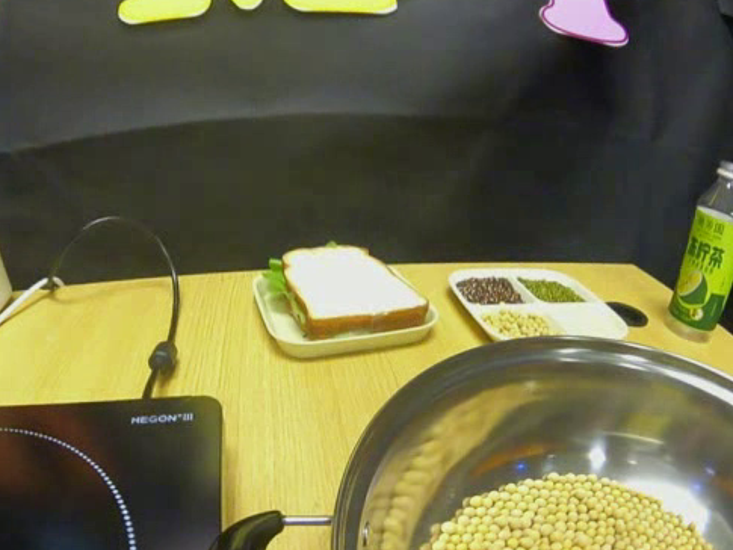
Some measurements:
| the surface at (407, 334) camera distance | 38.4 centimetres. |
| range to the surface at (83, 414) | 20.9 centimetres. |
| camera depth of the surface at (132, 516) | 14.8 centimetres. |
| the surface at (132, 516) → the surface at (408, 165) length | 55.0 centimetres. |
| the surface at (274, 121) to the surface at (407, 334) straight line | 34.8 centimetres. |
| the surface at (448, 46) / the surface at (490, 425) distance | 55.5 centimetres. |
